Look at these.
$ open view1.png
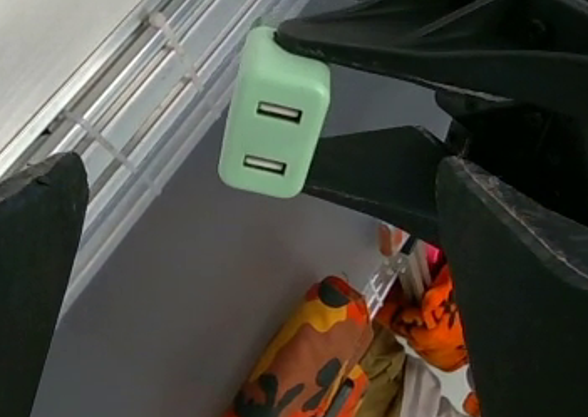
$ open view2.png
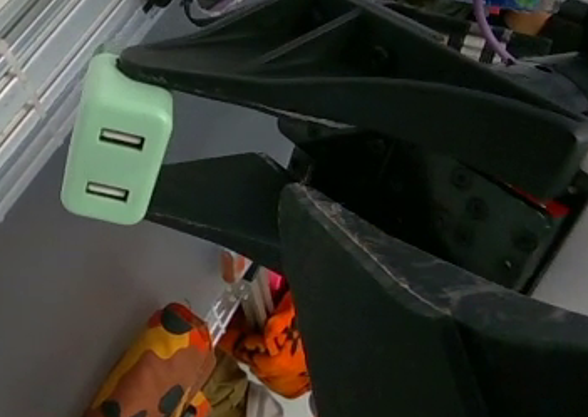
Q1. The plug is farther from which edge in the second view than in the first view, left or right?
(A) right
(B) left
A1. (A)

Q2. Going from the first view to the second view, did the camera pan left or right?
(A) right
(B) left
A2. (A)

